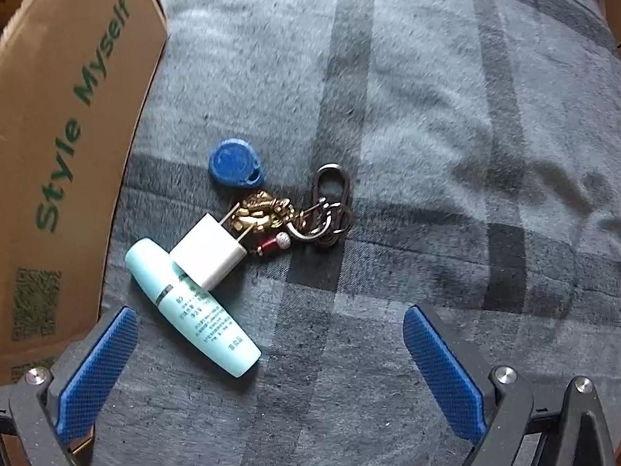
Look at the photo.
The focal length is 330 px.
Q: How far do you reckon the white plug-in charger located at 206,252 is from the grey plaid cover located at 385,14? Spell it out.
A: eight inches
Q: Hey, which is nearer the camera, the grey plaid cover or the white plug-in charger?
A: the white plug-in charger
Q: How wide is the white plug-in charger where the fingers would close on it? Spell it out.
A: one inch
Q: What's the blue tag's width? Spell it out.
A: one inch
